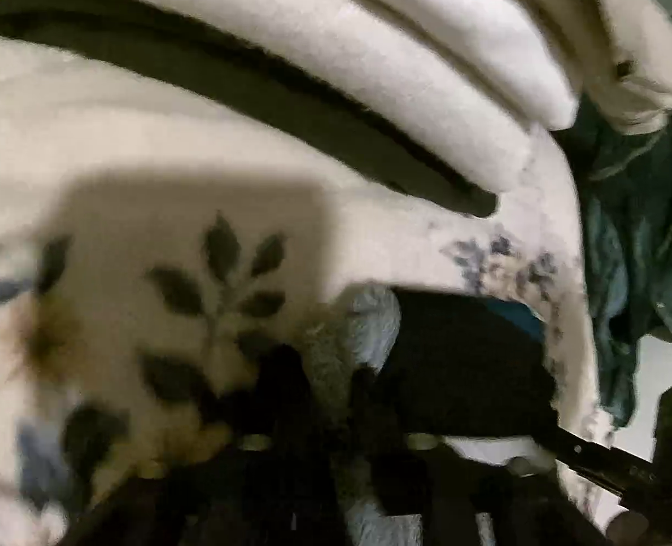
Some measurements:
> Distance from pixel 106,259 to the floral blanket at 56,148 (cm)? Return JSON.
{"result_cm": 5}
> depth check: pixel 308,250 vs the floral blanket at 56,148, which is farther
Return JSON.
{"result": "pixel 308,250"}
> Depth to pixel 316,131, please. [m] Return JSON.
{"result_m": 0.14}
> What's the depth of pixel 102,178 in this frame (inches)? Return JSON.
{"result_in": 4}
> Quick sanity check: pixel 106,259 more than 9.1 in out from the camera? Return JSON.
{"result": false}
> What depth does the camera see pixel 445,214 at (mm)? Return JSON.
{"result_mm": 204}
